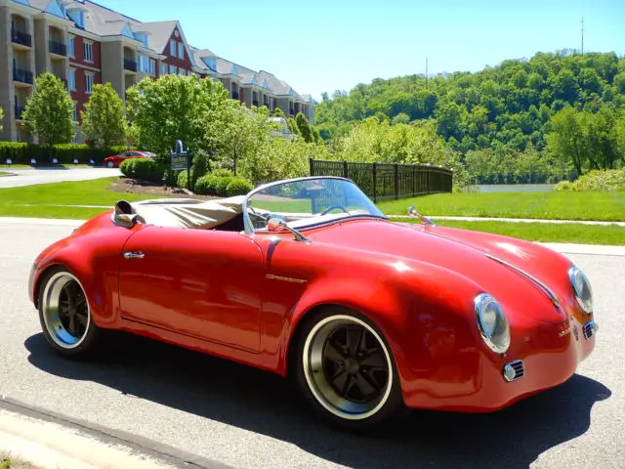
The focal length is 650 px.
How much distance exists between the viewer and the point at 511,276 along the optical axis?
376 cm

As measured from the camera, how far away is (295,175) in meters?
29.0

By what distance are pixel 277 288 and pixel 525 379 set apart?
1.38 metres

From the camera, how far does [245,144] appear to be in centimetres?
3027

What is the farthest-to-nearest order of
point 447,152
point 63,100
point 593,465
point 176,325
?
1. point 447,152
2. point 63,100
3. point 176,325
4. point 593,465

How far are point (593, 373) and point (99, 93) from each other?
174 ft

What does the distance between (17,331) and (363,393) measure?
3.57 metres

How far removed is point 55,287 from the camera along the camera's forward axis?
4898 mm

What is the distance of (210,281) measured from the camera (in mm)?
3922

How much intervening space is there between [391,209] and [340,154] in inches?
746

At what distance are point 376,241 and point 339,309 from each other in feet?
2.49

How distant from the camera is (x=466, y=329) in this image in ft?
10.0

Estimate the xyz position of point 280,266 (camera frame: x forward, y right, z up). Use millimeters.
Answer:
(3652, -178, -178)

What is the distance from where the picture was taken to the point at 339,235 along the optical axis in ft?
13.4

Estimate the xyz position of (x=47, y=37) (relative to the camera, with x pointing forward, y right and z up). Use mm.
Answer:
(55531, -22658, 16816)

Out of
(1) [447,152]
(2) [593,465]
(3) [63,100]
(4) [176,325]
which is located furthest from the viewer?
(1) [447,152]

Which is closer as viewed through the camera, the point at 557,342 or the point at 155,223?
the point at 557,342

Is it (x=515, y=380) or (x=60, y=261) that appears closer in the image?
(x=515, y=380)

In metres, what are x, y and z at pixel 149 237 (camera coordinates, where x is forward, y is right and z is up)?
(4.39, -1.10, -0.02)

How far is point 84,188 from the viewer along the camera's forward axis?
31.6 meters

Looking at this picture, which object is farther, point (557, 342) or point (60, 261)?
point (60, 261)

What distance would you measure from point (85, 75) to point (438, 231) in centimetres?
6399

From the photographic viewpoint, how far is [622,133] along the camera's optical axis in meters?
77.9
